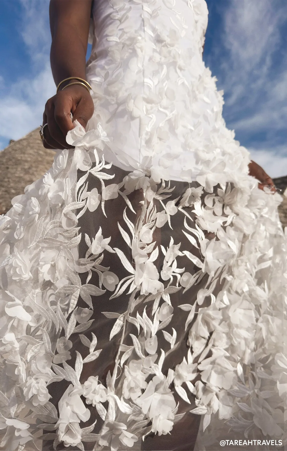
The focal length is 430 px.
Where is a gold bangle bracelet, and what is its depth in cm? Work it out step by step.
Position in the image: (74, 78)
Opposite edges: (59, 82), (88, 83)
Span in pixels = √((88 - 59)² + (83 - 82)²) = 29 px
Actual span ≈ 5.9 cm
Depth = focal length × actual span / span in pixels = 430 × 5.9 / 29 = 87.5 cm
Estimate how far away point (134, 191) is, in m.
0.816
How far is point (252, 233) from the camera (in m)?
0.970
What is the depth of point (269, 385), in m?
0.892
